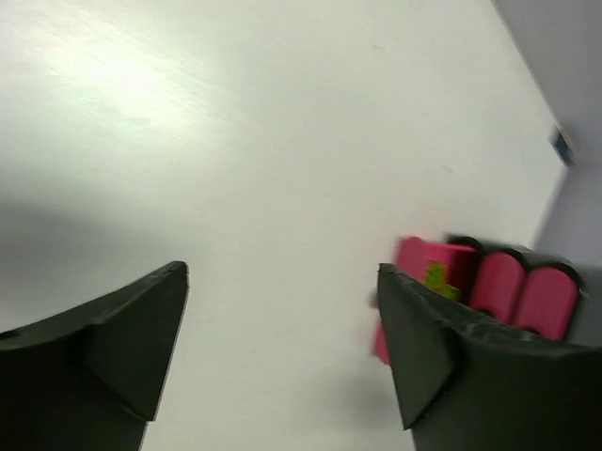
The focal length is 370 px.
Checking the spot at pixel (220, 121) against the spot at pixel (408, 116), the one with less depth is the spot at pixel (220, 121).
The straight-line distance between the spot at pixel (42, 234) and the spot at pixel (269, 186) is 19 centimetres.
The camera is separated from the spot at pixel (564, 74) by 55 centimetres.
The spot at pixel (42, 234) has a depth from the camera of 26 centimetres.
